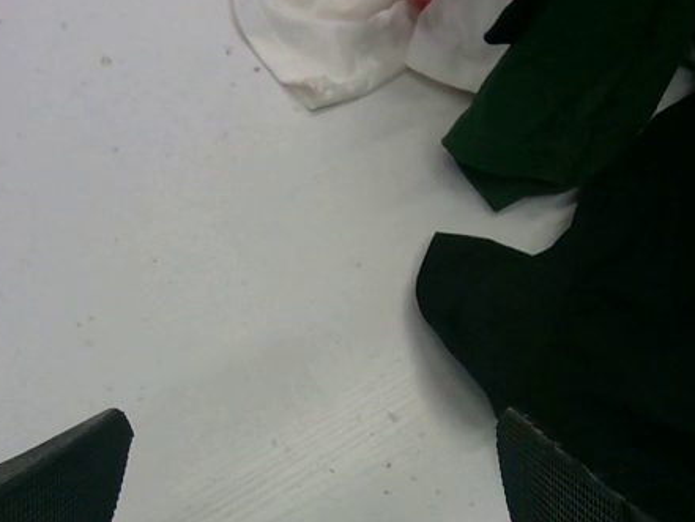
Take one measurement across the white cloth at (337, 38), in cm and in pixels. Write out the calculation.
Physical size ~ 13.0 cm
Endpoints: (246, 38), (408, 38)
Size in the image = 408 - 246 = 162 px
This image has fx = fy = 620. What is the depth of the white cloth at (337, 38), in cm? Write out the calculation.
Depth = focal length * physical size / size in the image = 620 * 13.0 / 162 = 49.8 cm
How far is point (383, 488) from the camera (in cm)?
34.6
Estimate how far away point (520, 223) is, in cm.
44.6
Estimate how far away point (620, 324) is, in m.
0.391
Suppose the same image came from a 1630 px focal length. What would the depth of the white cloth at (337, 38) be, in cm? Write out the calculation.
Depth = focal length * physical size / size in the image = 1630 * 13.0 / 162 = 130.8 cm
